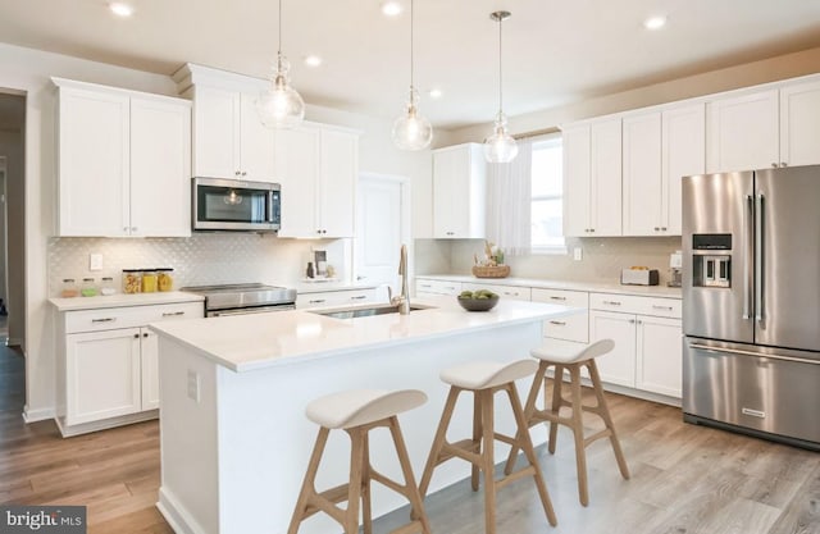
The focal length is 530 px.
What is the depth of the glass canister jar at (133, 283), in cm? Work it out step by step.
Edge pixels: (132, 269), (132, 293)
True span ≈ 19.3 cm
Span in the image = 293 - 269 = 24 px
Depth = focal length * true span / span in the image = 530 * 19.3 / 24 = 426.2 cm
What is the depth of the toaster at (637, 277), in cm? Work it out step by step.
Edge pixels: (620, 275), (659, 277)
True span ≈ 34.7 cm
Span in the image = sqrt((659 - 620)^2 + (277 - 275)^2) = 39 px
Depth = focal length * true span / span in the image = 530 * 34.7 / 39 = 471.6 cm
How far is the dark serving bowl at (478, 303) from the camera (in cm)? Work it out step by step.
Edge pixels: (458, 301), (498, 301)
True span ≈ 22.9 cm
Span in the image = 498 - 458 = 40 px
Depth = focal length * true span / span in the image = 530 * 22.9 / 40 = 303.4 cm
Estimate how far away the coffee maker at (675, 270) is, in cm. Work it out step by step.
Edge pixels: (676, 250), (674, 287)
True span ≈ 31.7 cm
Span in the image = sqrt((676 - 674)^2 + (287 - 250)^2) = 37 px
Depth = focal length * true span / span in the image = 530 * 31.7 / 37 = 454.1 cm
